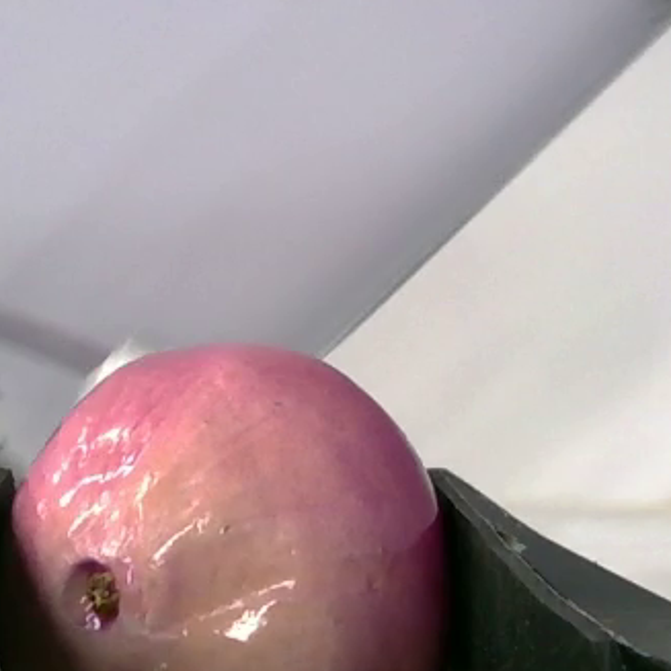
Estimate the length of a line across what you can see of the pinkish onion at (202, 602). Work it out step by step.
Real span ≈ 6.4 cm
Endpoints: (1, 602), (444, 602)
Apparent span = 444 - 1 = 443 px
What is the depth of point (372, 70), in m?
0.753
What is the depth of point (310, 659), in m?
0.099
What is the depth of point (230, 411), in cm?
11.1
